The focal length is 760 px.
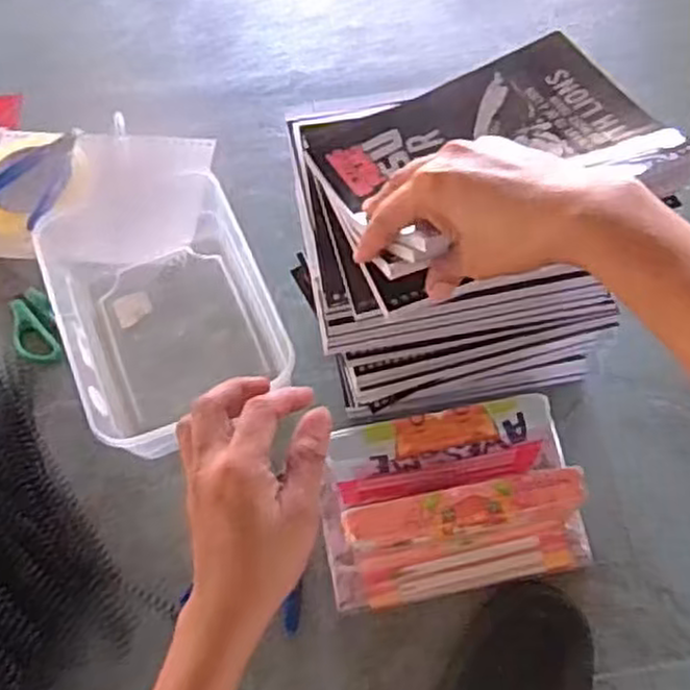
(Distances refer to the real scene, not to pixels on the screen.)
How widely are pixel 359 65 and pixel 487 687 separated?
630 mm

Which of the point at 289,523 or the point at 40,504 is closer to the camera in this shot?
the point at 289,523

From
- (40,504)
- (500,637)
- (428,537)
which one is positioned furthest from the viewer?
(40,504)

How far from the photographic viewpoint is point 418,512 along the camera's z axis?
466mm

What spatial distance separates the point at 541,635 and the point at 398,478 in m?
0.151

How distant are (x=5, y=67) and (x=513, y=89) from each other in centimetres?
61.1

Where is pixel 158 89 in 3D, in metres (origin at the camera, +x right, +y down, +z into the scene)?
(-0.190, -0.264, 0.836)

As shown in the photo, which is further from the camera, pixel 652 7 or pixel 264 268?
pixel 652 7

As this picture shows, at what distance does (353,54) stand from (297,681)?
631mm

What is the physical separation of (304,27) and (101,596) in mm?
623

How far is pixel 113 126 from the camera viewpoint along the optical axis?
80.9 centimetres

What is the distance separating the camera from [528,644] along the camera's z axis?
1.692 ft

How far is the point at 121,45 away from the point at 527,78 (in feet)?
1.762

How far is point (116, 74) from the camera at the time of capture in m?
0.854

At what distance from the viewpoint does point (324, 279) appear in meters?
0.488

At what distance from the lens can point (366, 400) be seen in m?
0.561

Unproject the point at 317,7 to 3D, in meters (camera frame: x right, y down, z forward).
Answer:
(-0.027, -0.373, 0.881)

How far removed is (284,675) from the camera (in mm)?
536

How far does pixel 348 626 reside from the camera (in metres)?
0.544

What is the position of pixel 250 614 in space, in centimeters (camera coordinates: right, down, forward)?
(-4.5, 13.3, 37.3)

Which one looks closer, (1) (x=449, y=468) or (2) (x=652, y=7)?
(1) (x=449, y=468)

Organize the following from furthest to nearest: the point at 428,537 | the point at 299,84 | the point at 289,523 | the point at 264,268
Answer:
the point at 299,84, the point at 264,268, the point at 428,537, the point at 289,523

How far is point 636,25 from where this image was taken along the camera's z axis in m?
0.832
